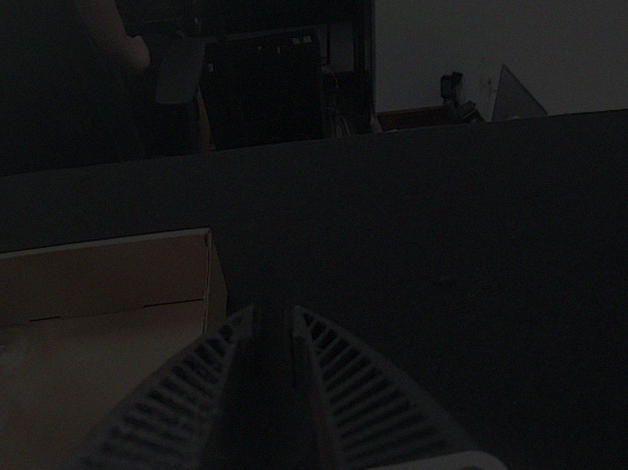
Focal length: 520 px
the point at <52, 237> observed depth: 346 mm
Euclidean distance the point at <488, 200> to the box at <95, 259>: 226 mm
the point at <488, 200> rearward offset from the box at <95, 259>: 53 mm
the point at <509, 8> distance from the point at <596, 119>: 774 mm
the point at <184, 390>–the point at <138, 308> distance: 202 mm
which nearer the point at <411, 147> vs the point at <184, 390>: the point at <184, 390>
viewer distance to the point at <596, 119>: 357 mm
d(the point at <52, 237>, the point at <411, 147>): 251 mm
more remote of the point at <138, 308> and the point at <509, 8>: the point at <509, 8>
